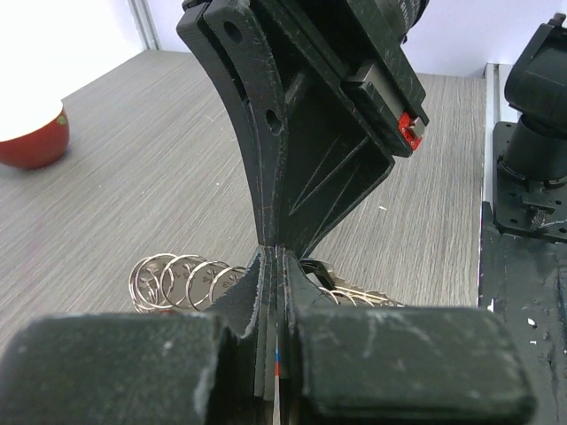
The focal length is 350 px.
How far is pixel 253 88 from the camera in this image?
124 millimetres

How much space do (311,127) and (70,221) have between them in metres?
0.360

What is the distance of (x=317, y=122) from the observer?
138 mm

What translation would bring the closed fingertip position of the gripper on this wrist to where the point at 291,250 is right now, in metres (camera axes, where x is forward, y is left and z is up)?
(0.007, -0.006, 0.002)

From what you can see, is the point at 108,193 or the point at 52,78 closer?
the point at 108,193

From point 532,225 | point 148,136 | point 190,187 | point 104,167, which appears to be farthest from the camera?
point 148,136

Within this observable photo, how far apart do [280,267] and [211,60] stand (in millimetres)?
83

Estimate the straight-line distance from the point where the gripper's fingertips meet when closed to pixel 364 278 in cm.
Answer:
17.9

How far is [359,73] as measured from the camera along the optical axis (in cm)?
12.5

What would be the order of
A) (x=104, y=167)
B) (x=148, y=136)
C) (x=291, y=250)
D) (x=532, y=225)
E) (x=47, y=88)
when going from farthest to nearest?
(x=47, y=88) > (x=148, y=136) > (x=104, y=167) > (x=532, y=225) > (x=291, y=250)

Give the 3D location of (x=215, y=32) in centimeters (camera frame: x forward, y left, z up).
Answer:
(11.7, 2.3, 6.2)

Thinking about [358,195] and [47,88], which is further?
[47,88]

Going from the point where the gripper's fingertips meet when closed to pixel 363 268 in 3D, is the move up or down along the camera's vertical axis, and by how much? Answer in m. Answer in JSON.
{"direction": "down", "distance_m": 0.031}

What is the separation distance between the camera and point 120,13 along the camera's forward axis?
0.738 meters

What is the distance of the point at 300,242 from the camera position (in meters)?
0.159

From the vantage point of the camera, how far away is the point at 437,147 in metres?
0.438

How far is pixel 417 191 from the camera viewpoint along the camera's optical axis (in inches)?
15.07

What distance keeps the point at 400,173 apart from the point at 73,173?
0.417 meters

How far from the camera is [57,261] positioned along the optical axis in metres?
0.350

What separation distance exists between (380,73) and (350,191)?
0.181 feet

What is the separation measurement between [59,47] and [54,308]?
1.814 feet

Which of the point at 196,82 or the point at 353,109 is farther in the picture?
the point at 196,82

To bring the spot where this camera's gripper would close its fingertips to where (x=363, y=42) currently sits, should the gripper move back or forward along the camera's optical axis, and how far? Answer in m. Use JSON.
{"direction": "back", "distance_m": 0.031}

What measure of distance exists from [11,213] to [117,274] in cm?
18.9

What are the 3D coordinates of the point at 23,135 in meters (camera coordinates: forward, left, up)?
(0.415, 0.314, 0.095)

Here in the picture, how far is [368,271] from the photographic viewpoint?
31.3 centimetres

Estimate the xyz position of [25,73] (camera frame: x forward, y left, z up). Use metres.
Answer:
(0.593, 0.447, 0.242)
